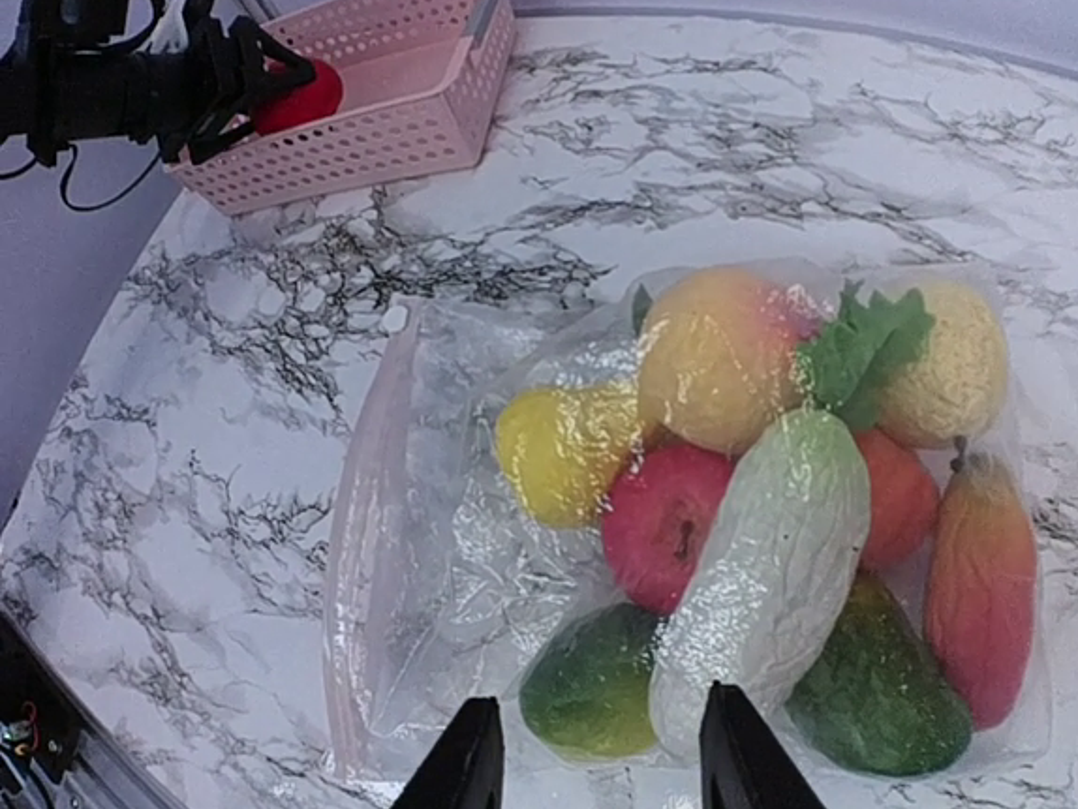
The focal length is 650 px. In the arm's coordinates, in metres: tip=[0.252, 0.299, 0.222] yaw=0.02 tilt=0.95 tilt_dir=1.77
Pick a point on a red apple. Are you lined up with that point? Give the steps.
Red apple: at (658, 520)
Going straight down, the gripper lands at: (679, 704)
Gap right in the image: about -0.009 m
Gap up in the image: about 0.074 m
Image right, in the arm's axes = (cos(yaw), sin(yaw)) = (cos(0.02), sin(0.02)) = (1.000, 0.020)
Image up, in the arm's axes = (-sin(yaw), cos(yaw)) = (-0.020, 1.000)
Move = gap right * image right + gap up * image up = -0.009 * (1.000, 0.020) + 0.074 * (-0.020, 1.000) = (-0.010, 0.074) m
New position = tip + move = (0.252, 0.299) + (-0.010, 0.074) = (0.242, 0.373) m
Distance to move = sqrt((-0.010)^2 + 0.074^2) = 0.075 m
Lined up (within 0.02 m)? 0.075 >= 0.02, so no
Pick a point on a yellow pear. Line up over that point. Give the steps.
Yellow pear: at (566, 438)
Going straight down, the gripper lands at: (679, 704)
Gap right in the image: about -0.044 m
Gap up in the image: about 0.110 m
Image right, in the arm's axes = (cos(yaw), sin(yaw)) = (cos(0.02), sin(0.02)) = (1.000, 0.020)
Image up, in the arm's axes = (-sin(yaw), cos(yaw)) = (-0.020, 1.000)
Move = gap right * image right + gap up * image up = -0.044 * (1.000, 0.020) + 0.110 * (-0.020, 1.000) = (-0.046, 0.109) m
New position = tip + move = (0.252, 0.299) + (-0.046, 0.109) = (0.206, 0.408) m
Distance to move = sqrt((-0.046)^2 + 0.109^2) = 0.118 m
Lined up before moving (within 0.02 m)? 0.118 >= 0.02, so no
